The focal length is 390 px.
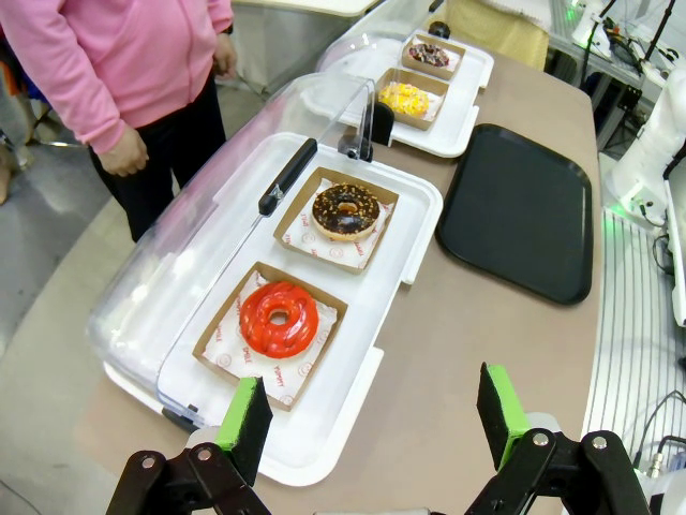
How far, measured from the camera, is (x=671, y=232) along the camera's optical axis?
0.67 m

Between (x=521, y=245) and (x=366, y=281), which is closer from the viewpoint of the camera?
(x=366, y=281)

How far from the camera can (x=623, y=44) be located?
1.32m

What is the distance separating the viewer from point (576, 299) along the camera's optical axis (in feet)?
1.66

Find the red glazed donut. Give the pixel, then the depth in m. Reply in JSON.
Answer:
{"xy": [280, 318], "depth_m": 0.448}

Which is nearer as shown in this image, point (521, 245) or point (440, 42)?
point (521, 245)

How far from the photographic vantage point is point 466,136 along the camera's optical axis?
0.65m

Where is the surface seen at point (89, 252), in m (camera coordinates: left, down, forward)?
(1.168, -0.049, 1.527)

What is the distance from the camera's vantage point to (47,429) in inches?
43.97

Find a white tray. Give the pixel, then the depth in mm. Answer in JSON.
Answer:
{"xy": [407, 237], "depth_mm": 546}

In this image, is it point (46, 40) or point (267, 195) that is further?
point (46, 40)

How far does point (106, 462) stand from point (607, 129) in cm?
217.6

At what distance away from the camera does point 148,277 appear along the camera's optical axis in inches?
11.43

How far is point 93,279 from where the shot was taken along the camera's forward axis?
4.796 feet

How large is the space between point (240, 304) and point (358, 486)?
0.833 ft

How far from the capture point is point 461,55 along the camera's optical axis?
82.8 cm

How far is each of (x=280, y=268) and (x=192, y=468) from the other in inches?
16.62

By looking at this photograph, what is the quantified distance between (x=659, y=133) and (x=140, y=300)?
1029 mm

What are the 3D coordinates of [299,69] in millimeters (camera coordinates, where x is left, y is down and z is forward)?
(259, -1155, 2111)
